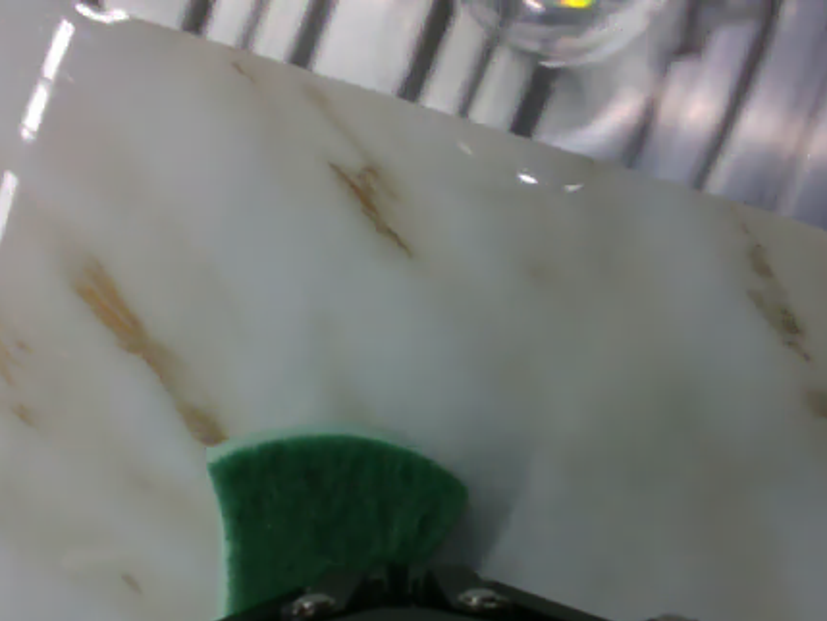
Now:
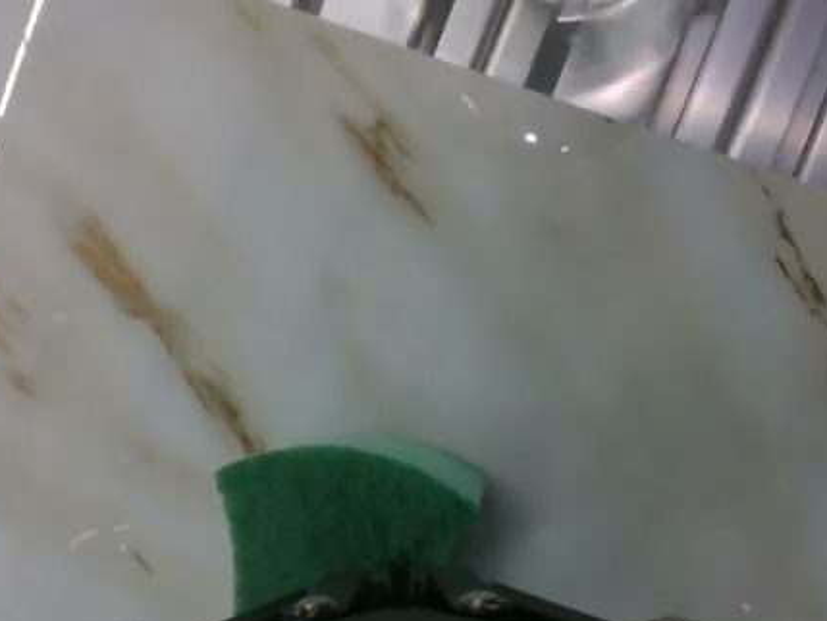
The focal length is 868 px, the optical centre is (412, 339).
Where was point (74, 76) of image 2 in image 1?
[80, 126]
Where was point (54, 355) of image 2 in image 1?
[58, 391]
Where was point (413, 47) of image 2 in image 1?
[402, 96]
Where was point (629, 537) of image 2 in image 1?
[612, 570]
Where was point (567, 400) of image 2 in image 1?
[549, 433]
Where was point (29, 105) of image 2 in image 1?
[39, 154]
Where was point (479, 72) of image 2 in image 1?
[466, 118]
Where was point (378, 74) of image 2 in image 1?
[365, 120]
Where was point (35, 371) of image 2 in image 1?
[40, 405]
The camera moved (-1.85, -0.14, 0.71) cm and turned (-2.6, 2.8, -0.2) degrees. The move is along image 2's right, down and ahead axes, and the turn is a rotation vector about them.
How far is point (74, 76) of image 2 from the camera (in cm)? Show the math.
Same point in image 1: (80, 126)
Lens distortion: small
Without the rotation = (80, 126) rotated by (2.6, -2.8, 0.2) degrees = (27, 78)
Shift in x = 27 − 74 = -47 px
Pixels from centre = 27 − 412 = -385 px
Depth = (focal length × move right − pixels from centre × move ahead) / shift = (868 × (-1.85) − (-385) × 0.71) / (-47) = (-1605.8 − (-273.35)) / (-47) = -1332.45 / (-47) = 28.4 cm
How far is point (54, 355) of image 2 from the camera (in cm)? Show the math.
Same point in image 1: (58, 391)
Lens distortion: small
Without the rotation = (58, 391) rotated by (2.6, -2.8, 0.2) degrees = (8, 351)
Shift in x = 8 − 54 = -46 px
Pixels from centre = 8 − 412 = -404 px
Depth = (focal length × move right − pixels from centre × move ahead) / shift = (868 × (-1.85) − (-404) × 0.71) / (-46) = (-1605.8 − (-286.84)) / (-46) = -1318.96 / (-46) = 28.7 cm
